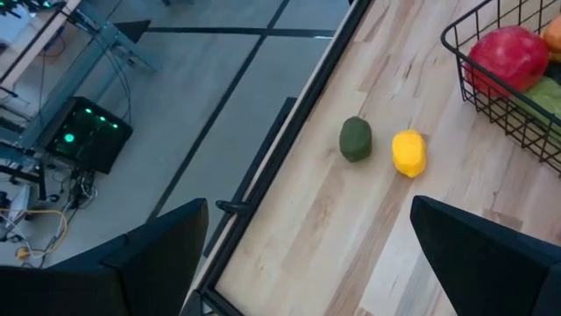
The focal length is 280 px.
Quick one: in the image, is the red toy apple right of the yellow toy lemon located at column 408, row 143 or left of it?
Right
In image coordinates, must the red toy apple move up or down to reach the yellow toy lemon?
Down
Considering the gripper fingers open to 3 in, is the yellow toy lemon narrow enough to fit between them?
Yes
